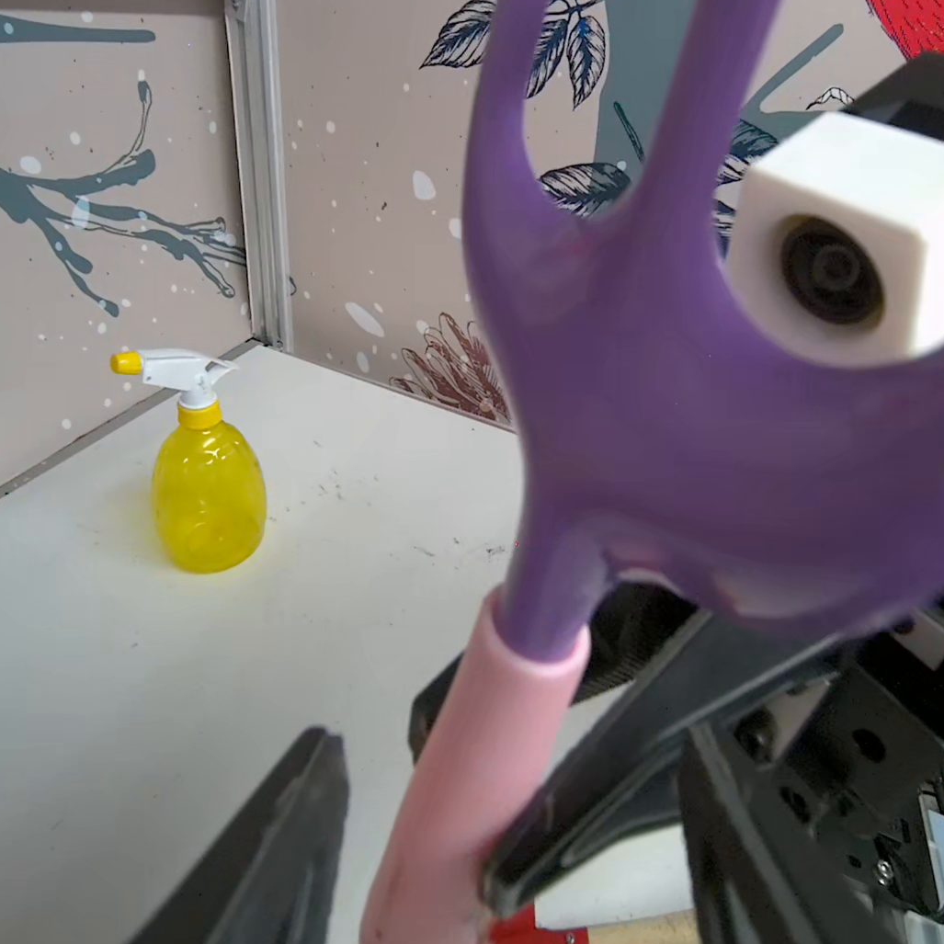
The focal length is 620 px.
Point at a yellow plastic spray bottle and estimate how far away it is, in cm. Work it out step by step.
Pixel: (210, 501)
Endpoints: (167, 349), (230, 566)
Apparent span = √((230 - 167)² + (566 - 349)²) = 226 px
Physical span ≈ 18.4 cm
Distance from the camera = focal length × physical span / apparent span = 620 × 18.4 / 226 = 50.5 cm
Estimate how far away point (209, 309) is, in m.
0.836
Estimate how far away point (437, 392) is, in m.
0.883
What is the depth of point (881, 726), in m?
0.135
